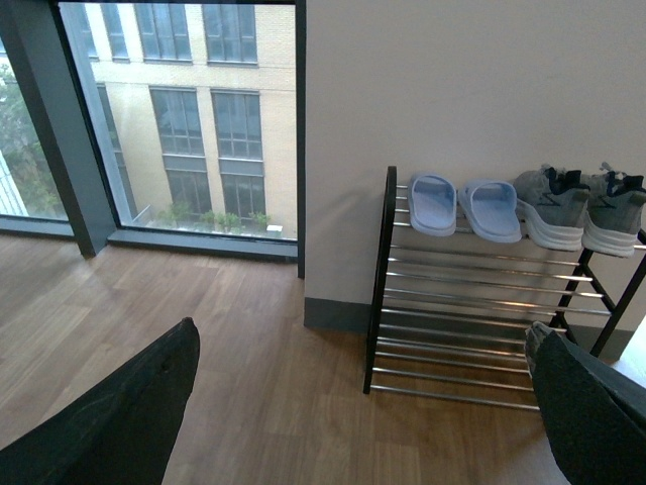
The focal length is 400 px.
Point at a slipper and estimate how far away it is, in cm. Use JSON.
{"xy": [488, 201], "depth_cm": 77.7}
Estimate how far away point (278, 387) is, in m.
1.009
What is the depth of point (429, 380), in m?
1.004
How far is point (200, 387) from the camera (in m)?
1.009
